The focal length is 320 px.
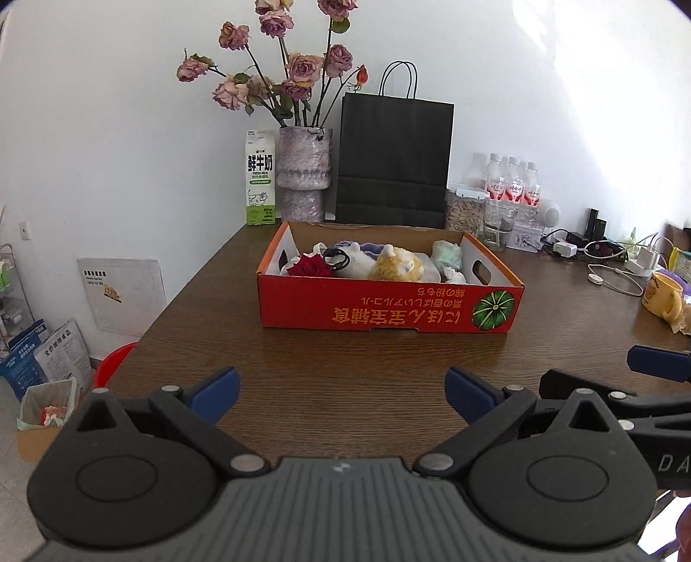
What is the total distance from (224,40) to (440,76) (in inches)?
21.21

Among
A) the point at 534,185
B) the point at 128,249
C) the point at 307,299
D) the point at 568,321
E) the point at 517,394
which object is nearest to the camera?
the point at 517,394

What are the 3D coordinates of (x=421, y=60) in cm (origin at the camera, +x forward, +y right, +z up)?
(66.5, 20.5, 59.2)

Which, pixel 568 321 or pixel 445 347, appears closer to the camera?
pixel 445 347

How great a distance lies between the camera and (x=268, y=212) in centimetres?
77.5

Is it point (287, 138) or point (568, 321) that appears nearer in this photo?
point (568, 321)

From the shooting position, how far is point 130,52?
0.626 m

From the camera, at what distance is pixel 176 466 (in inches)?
2.06

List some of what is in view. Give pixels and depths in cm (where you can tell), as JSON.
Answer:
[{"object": "yellow mug", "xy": [662, 295]}, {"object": "red cardboard box", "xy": [388, 309], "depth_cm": 37.3}, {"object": "black paper bag", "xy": [394, 159], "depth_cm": 69.5}, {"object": "black ring", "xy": [336, 258]}, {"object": "milk carton", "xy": [260, 177], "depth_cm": 73.0}, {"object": "green packet", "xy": [446, 252], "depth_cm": 51.8}]

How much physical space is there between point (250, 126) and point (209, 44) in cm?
29.6

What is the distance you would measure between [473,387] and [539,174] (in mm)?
931

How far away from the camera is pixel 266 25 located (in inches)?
16.97

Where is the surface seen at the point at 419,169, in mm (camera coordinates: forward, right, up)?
(697, 179, 278)

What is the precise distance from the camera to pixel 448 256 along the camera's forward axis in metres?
0.517

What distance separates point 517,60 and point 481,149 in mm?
311

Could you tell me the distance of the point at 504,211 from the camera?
68.1 cm

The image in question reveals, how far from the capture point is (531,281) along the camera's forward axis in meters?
0.565

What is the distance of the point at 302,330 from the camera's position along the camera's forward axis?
0.391 meters
